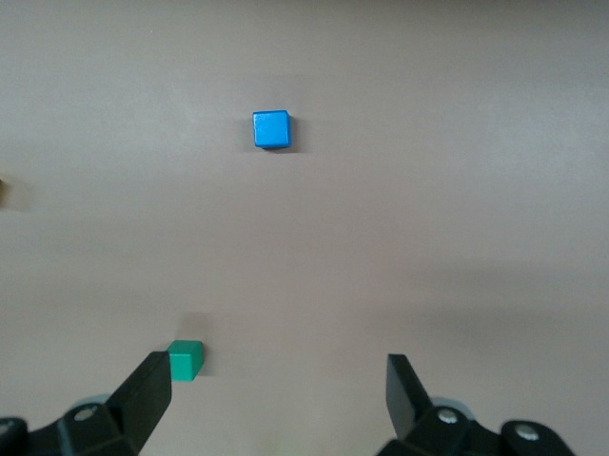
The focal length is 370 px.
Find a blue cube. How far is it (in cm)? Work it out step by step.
Position in the image: (271, 129)
Opposite edges: (253, 131), (291, 128)
Size in pixels = √((291 - 253)² + (131 - 128)²) = 38 px
Physical size ≈ 5.6 cm
Depth = focal length × physical size / size in pixels = 370 × 5.6 / 38 = 54.5 cm
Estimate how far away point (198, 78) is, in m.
0.57
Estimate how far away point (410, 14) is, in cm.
53.7
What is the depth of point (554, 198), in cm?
57.0
